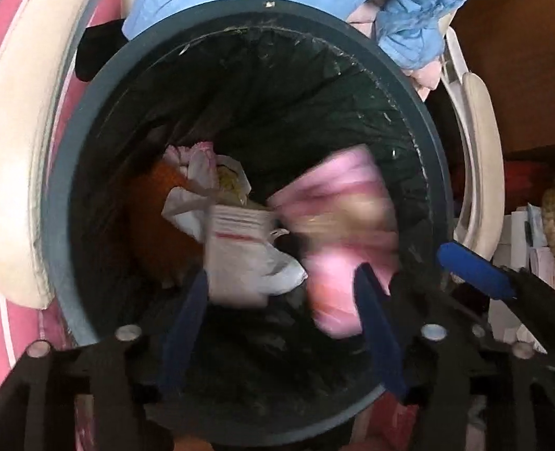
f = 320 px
**Question:** Tell me the distance from the viewpoint to the lined bin at (241, 23). I need it in cm.
**Answer:** 15.3

**Question:** As seen in the photo, which lies farther from the camera: point (281, 439) or point (74, 170)?
**Answer:** point (281, 439)

**Question:** In terms of depth, which comes first from the camera: point (181, 238) or point (71, 195)?
**Answer:** point (71, 195)

**Question:** distance camera point (238, 110)
I need it in cm.
**Answer:** 28.3

**Question:** Now find how far the lined bin at (241, 23) is from point (281, 439). I need it in cm.
**Answer:** 24.0

**Question:** What depth does the camera see point (55, 19) at in cm?
**Answer:** 17.4

**Question:** What is the depth value of point (206, 374) in cm?
**Answer:** 19.8

**Question:** Let me check the distance from point (181, 238) to point (71, 195). I need it in cm.
**Answer:** 22.6

